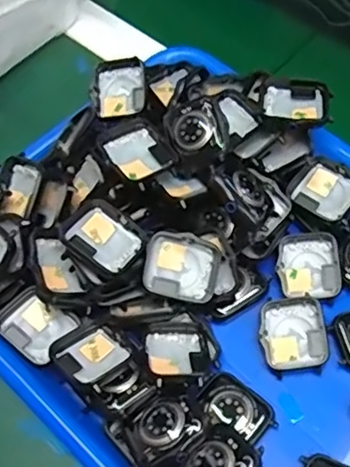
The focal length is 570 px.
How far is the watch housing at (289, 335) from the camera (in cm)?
33.9
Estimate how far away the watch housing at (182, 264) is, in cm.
33.6
